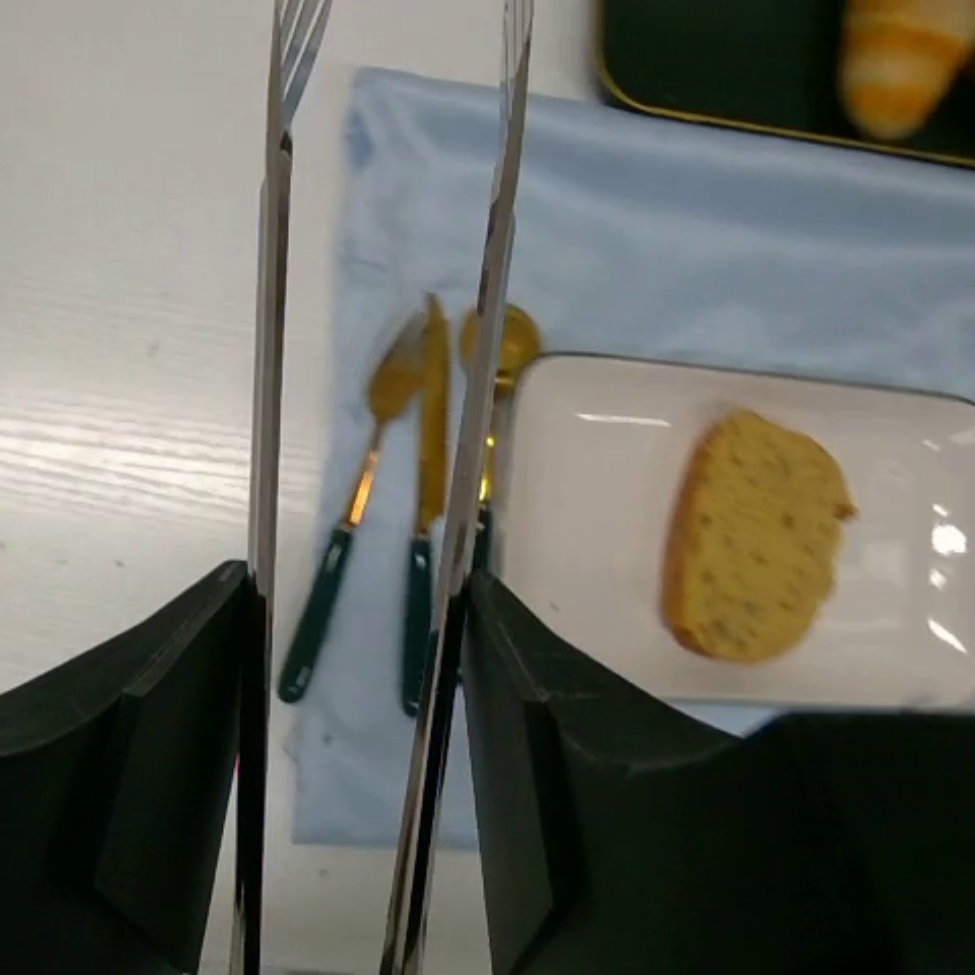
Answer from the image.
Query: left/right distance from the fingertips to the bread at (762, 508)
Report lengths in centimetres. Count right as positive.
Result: +17.7
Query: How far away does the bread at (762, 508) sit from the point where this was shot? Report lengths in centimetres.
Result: 36.2
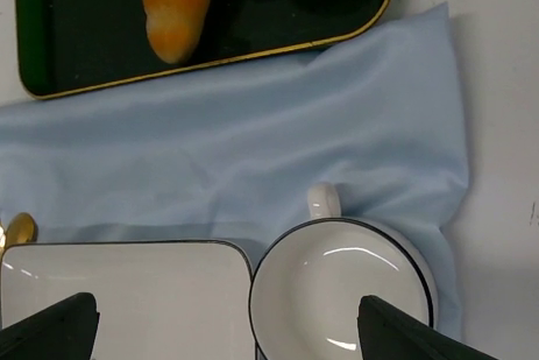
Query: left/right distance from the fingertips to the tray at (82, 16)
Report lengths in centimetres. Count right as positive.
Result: -13.4
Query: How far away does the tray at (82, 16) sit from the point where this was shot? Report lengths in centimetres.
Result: 38.7
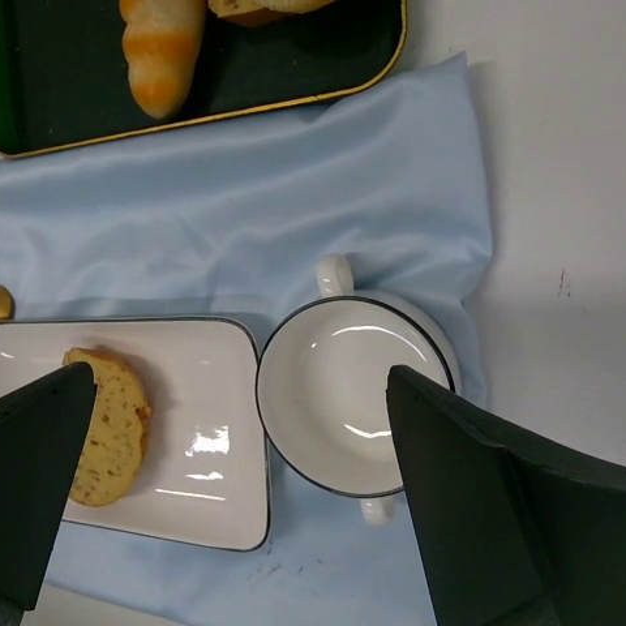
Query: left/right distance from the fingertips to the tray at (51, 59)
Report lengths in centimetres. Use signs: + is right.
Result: -15.1
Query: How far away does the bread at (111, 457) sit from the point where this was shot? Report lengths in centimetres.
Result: 35.6
